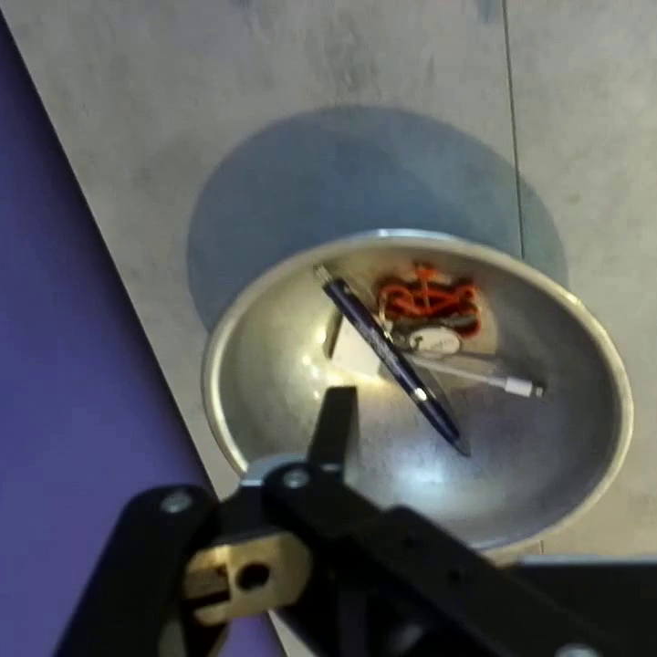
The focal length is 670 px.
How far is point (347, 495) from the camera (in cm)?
11.0
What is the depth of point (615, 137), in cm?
30.0
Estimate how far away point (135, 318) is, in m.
0.409
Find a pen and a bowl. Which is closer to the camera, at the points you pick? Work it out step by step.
Pen: at (349, 304), depth ≈ 33.2 cm
Bowl: at (506, 494), depth ≈ 37.3 cm
Depths: 33.2 < 37.3
Answer: pen
